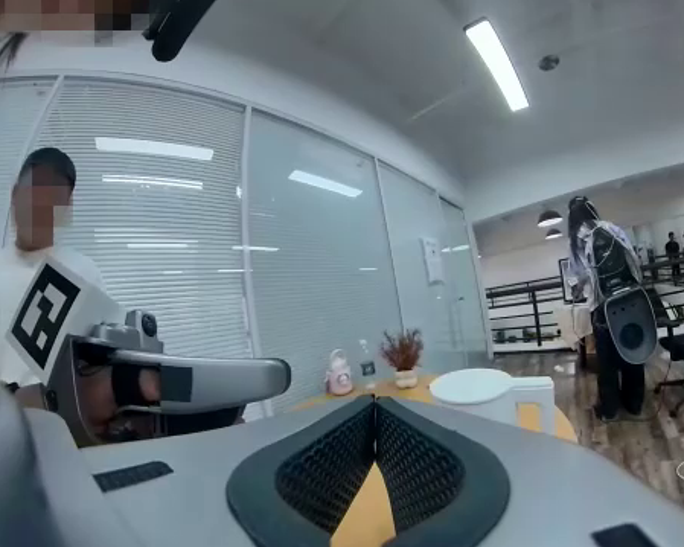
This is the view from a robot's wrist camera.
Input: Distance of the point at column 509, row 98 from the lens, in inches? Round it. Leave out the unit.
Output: 62
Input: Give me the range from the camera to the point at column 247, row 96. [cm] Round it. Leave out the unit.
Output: 121
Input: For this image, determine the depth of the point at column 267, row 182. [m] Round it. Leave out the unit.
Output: 1.20
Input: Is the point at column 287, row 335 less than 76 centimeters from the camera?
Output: no
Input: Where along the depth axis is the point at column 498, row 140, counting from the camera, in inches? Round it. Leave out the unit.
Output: 109
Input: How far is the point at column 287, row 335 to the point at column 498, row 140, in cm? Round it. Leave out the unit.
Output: 391
